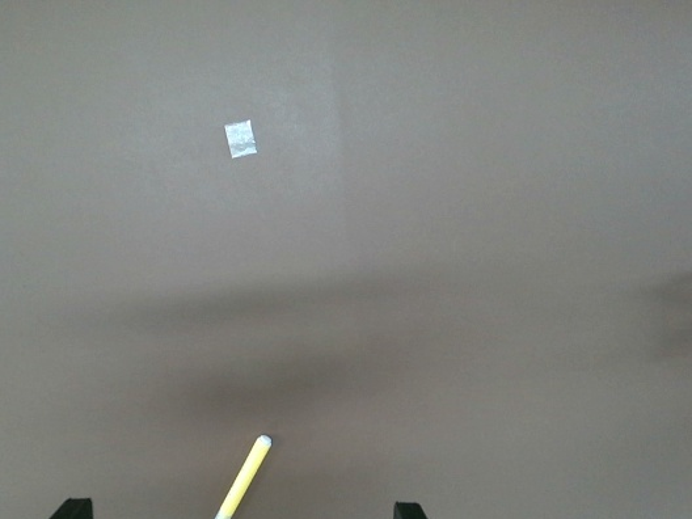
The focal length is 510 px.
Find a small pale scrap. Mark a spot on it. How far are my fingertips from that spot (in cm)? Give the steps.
Where the fingertips would meet: pixel (244, 512), depth ≈ 16.4 cm
Small pale scrap: pixel (239, 131), depth ≈ 46.3 cm
Ahead = object depth − fingertip depth = 46.3 − 16.4 = 29.9 cm
Right of the fingertips ≈ -2.4 cm
Down from the fingertips ≈ -23.5 cm
Straight-line distance = √(ahead² + right² + down²) = √(29.9² + (-2.4)² + (-23.5)²) = 38.1 cm
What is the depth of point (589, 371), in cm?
52.5
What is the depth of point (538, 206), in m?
0.484
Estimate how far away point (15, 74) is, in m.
0.447
